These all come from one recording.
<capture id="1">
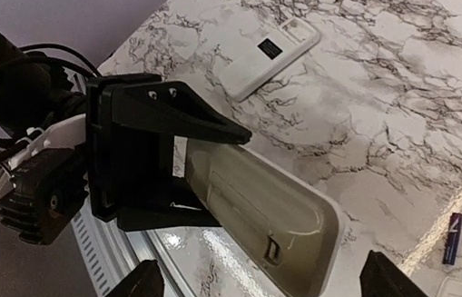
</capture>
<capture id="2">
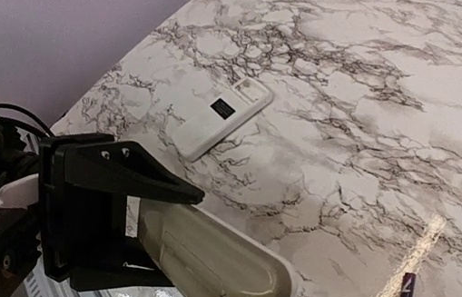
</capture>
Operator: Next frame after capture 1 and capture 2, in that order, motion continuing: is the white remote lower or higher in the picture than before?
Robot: lower
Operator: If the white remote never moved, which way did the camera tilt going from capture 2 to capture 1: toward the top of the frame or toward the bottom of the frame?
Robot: toward the bottom of the frame
